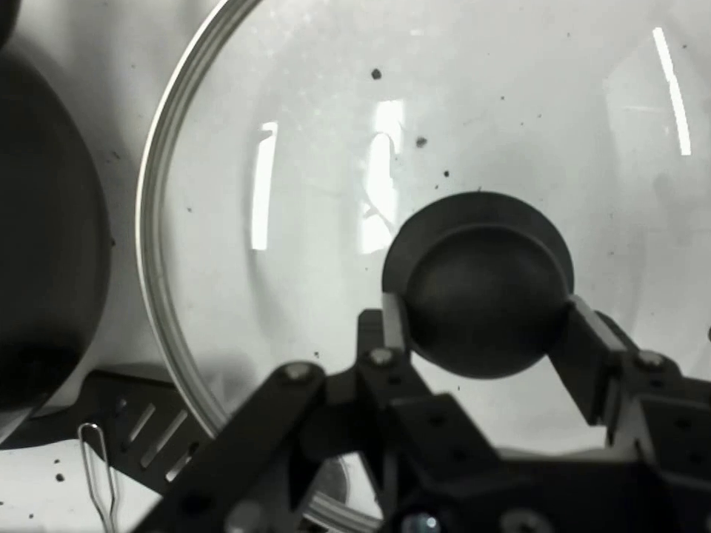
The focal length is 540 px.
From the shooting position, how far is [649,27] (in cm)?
23.8

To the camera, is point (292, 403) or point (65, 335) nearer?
point (292, 403)

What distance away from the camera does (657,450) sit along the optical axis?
0.288ft

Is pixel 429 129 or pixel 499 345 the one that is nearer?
pixel 499 345

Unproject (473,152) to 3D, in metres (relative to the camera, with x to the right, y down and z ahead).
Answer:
(0.058, -0.056, 0.265)

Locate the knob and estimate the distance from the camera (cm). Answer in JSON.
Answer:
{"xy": [483, 266], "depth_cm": 15.0}

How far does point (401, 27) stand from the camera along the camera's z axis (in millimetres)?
256

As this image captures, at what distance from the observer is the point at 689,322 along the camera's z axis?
0.858 feet

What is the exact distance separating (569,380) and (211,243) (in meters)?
0.20

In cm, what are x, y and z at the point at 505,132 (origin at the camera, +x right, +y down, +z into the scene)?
(7.2, -6.5, 26.0)

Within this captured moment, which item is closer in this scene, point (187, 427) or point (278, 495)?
point (278, 495)

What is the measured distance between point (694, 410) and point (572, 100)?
0.620 ft

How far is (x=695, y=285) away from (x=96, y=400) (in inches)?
12.84

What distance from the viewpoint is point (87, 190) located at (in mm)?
270

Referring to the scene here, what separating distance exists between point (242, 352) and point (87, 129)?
14.4 centimetres

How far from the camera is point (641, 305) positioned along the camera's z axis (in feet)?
0.87

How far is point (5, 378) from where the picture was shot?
21.9 cm

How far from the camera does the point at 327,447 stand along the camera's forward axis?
116 mm
